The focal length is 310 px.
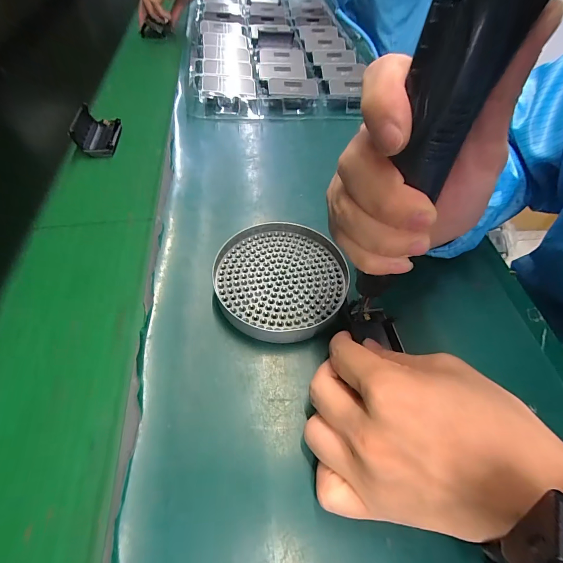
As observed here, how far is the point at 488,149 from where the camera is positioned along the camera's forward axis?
15.7 centimetres

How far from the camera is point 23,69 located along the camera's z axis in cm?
67.4

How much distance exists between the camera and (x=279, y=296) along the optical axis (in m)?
0.26

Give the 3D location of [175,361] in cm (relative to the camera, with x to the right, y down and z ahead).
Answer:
(-7.9, 6.0, 23.4)

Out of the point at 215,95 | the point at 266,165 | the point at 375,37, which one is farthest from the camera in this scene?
the point at 375,37

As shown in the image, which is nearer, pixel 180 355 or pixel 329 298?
pixel 180 355

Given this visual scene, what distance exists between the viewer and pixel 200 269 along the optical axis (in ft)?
0.95

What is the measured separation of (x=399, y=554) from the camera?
179 millimetres

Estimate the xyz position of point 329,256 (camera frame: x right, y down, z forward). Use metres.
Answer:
(0.045, -0.023, 0.292)

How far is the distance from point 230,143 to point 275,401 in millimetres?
336

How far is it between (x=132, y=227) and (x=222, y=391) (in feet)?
0.66

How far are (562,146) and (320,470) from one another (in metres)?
0.32

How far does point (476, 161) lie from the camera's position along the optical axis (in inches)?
6.33

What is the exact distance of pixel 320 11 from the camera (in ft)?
2.14

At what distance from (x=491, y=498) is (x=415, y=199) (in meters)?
0.14

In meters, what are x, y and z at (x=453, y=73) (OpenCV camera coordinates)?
(0.069, -0.083, 0.125)

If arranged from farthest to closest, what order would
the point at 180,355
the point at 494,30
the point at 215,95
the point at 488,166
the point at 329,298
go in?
the point at 215,95, the point at 329,298, the point at 180,355, the point at 488,166, the point at 494,30

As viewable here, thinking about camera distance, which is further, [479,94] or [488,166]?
[488,166]

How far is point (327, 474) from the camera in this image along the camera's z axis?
18.3 cm

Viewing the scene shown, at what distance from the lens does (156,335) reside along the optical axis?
24.4cm

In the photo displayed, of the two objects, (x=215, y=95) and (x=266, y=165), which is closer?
(x=266, y=165)

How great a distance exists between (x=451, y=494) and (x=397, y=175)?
153 millimetres

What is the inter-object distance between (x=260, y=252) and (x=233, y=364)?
10.6 cm
